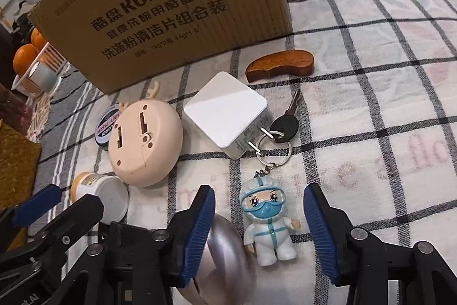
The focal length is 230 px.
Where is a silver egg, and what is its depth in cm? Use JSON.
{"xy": [222, 285], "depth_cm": 10.0}
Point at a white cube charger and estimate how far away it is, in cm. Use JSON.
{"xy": [228, 111], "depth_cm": 15.6}
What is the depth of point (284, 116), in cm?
16.1
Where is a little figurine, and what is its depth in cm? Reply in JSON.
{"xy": [262, 198], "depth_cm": 12.0}
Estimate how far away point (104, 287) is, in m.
0.049
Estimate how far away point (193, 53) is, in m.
0.210
